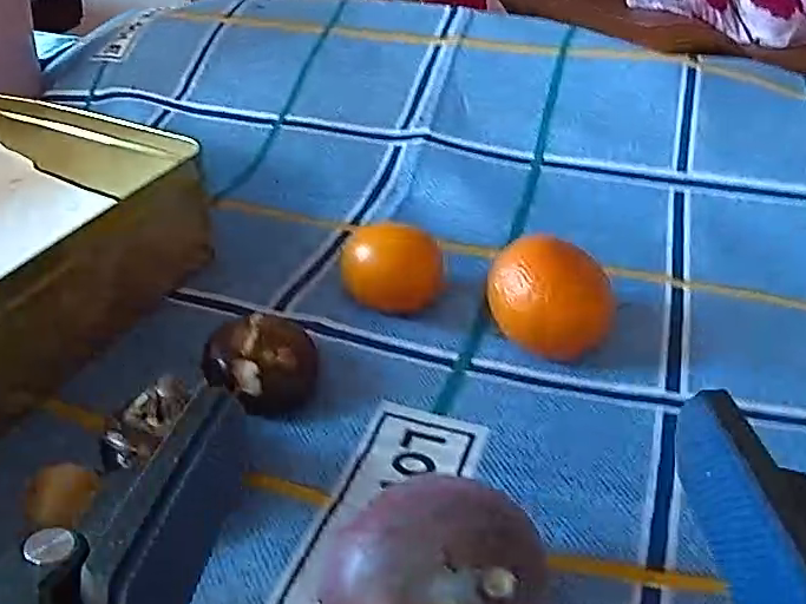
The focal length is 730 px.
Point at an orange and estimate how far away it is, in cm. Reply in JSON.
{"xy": [551, 299], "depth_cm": 25.1}
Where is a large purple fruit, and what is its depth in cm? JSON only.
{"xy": [433, 585], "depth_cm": 13.1}
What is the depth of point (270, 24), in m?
0.464
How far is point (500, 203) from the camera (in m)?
0.357
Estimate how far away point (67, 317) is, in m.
0.229
